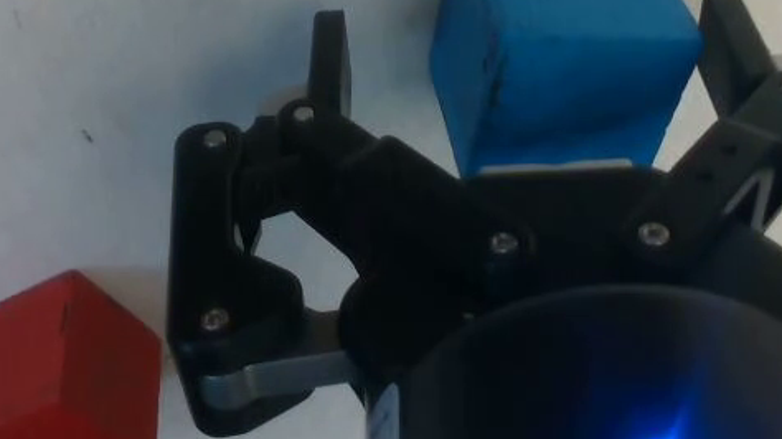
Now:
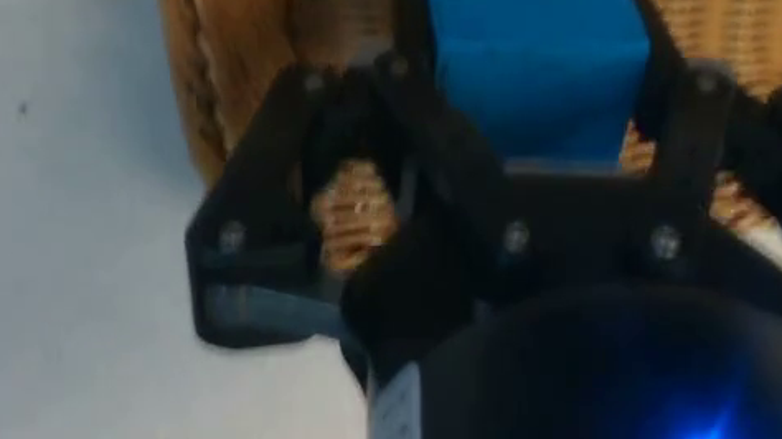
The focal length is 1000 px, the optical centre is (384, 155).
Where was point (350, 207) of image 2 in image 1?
out of view
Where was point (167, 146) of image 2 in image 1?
out of view
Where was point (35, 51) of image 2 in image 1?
out of view
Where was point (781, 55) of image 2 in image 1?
out of view
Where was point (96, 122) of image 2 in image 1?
out of view
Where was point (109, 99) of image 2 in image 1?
out of view
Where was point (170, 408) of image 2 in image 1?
out of view
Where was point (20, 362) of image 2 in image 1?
out of view
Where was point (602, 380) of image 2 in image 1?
on the gripper
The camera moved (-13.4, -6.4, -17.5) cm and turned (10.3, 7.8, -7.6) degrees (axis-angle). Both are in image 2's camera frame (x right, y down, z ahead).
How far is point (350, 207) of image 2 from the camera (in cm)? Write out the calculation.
Same point in image 1: out of view, so can't triangulate
Estimated depth ~ 33.5 cm
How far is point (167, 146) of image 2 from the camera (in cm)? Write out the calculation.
Same point in image 1: out of view, so can't triangulate
Estimated depth ~ 35.9 cm
